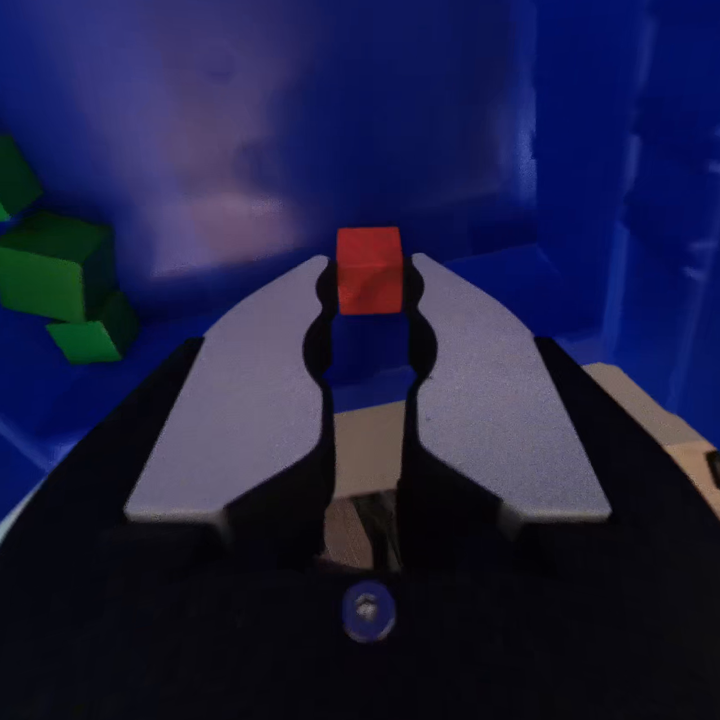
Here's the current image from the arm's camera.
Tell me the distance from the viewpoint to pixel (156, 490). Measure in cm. Approximately 6.9 centimetres
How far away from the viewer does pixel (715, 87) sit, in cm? Approximately 6.9 centimetres
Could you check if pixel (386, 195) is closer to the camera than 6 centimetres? No
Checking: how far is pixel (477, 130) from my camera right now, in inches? Approximately 5.4 inches
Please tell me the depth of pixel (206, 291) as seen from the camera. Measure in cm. Approximately 17.8 centimetres
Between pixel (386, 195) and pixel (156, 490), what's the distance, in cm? Approximately 11.9 centimetres
